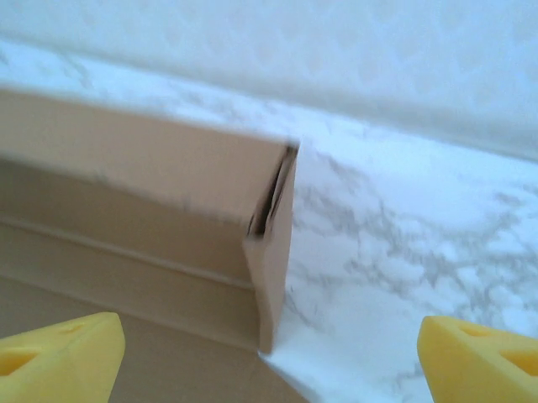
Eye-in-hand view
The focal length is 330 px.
Seen from the wrist camera, the marble at <415, 227> is offset from the fingertips by 134 mm to the right.
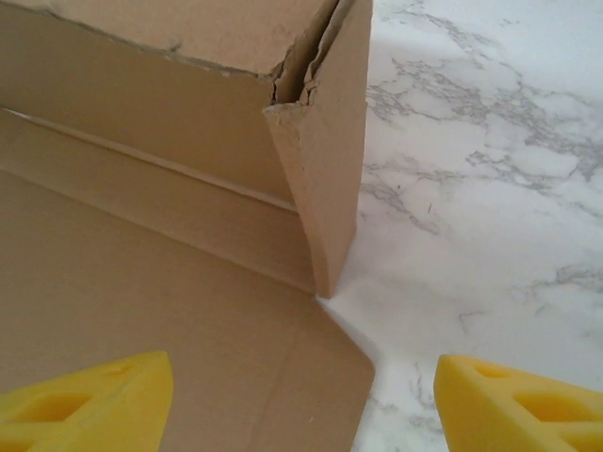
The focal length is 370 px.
Seen from the wrist camera, the marble at <476, 254> is offset from the fingertips by 102 mm to the right.
